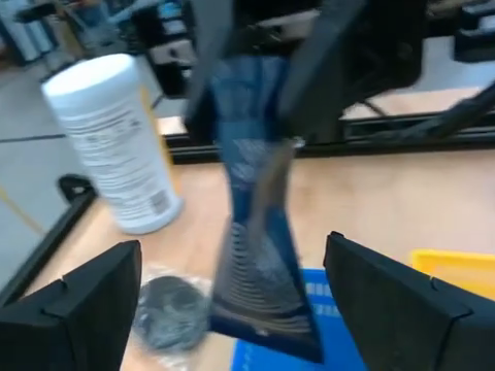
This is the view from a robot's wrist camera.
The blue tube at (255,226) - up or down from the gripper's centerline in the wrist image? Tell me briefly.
Go up to aim at the blue tube at (255,226).
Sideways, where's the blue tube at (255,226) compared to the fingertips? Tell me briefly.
0.6 centimetres to the right.
